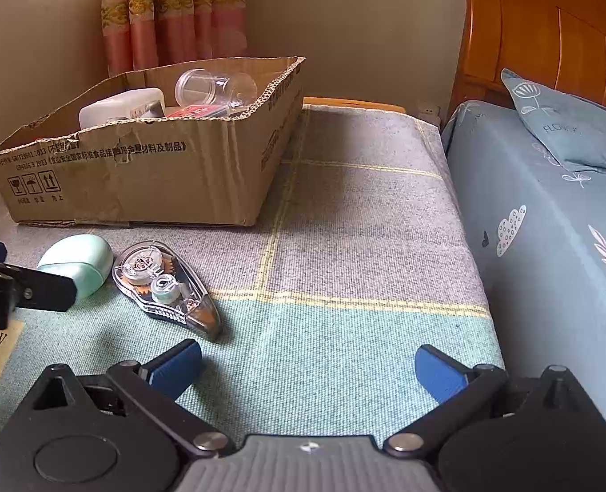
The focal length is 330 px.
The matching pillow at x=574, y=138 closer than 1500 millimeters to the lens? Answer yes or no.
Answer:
Yes.
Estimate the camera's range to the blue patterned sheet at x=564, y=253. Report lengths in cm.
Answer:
41.7 centimeters.
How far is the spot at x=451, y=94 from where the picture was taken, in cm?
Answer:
101.5 centimeters.
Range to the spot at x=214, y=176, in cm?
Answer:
18.5 centimeters.
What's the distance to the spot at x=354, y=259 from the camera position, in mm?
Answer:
200 millimeters.
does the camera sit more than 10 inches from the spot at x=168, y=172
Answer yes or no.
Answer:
No.
